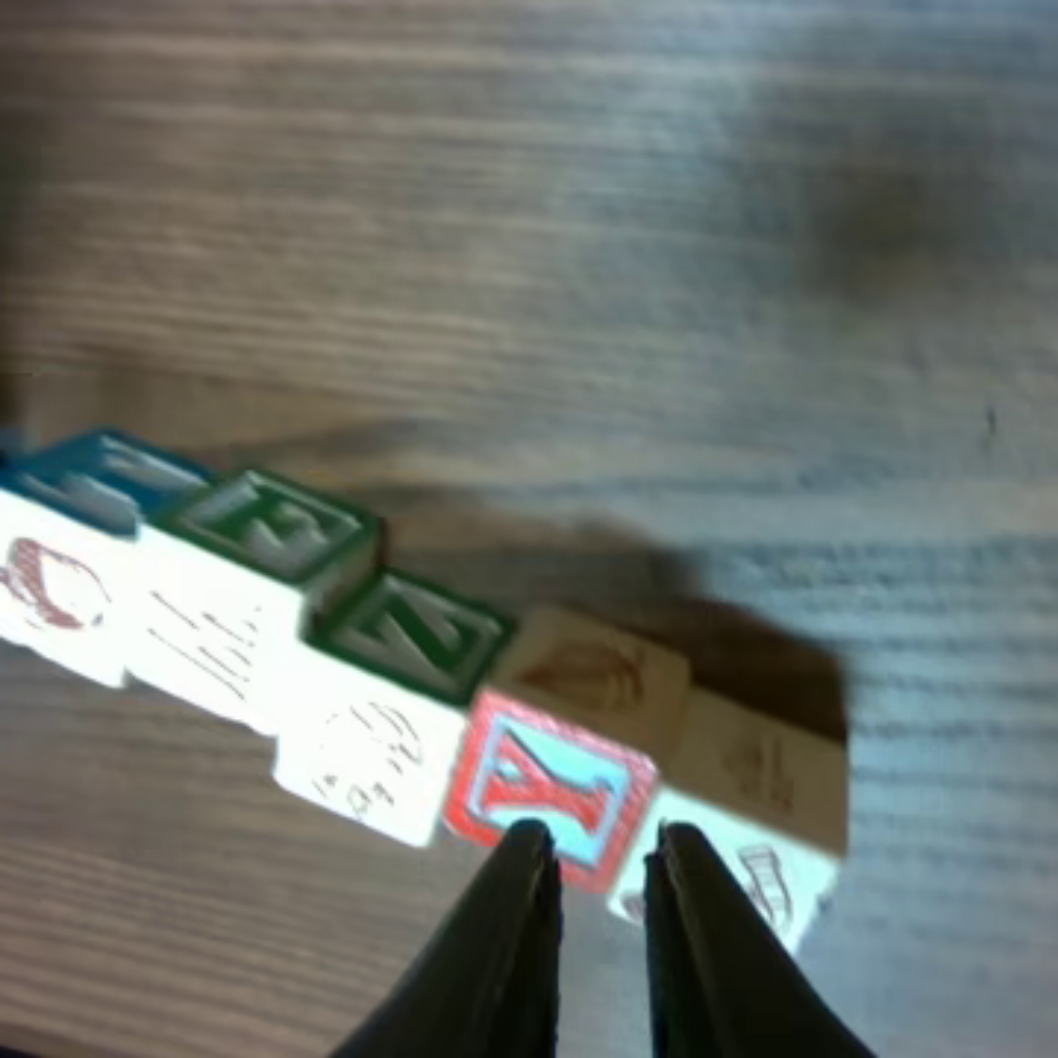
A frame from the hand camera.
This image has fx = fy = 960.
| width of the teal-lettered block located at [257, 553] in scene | 3.1 centimetres |
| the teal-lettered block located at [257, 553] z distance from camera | 15.3 centimetres |
